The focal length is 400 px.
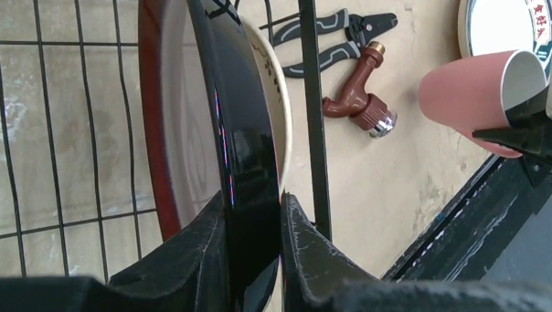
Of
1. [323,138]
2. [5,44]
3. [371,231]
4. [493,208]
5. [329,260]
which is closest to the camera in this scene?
[329,260]

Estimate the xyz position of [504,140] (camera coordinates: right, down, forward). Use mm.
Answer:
(209, -14, 357)

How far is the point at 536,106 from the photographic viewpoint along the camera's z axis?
319 mm

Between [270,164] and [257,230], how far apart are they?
27mm

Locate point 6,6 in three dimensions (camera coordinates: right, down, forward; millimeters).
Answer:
(-195, -108, 279)

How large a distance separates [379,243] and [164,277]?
0.440m

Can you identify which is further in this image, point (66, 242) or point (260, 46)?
point (66, 242)

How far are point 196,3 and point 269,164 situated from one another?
55 mm

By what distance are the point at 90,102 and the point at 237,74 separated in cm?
23.3

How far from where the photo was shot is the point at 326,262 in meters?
0.084

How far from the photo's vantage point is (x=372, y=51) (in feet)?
1.390

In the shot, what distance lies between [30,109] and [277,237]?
0.891ft

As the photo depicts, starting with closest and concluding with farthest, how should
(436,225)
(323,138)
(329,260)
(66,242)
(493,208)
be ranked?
(329,260) < (323,138) < (66,242) < (436,225) < (493,208)

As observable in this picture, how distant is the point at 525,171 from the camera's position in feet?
2.018

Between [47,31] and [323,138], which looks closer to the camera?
[323,138]

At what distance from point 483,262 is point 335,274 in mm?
590

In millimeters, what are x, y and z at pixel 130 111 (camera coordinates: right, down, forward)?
(-121, -37, 327)

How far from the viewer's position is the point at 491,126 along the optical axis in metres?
0.372

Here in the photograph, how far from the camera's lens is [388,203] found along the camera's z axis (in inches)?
19.07

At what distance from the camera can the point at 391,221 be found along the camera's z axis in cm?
48.9

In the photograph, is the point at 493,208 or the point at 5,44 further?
the point at 493,208

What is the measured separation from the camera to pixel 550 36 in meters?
0.557

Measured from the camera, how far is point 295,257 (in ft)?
0.282
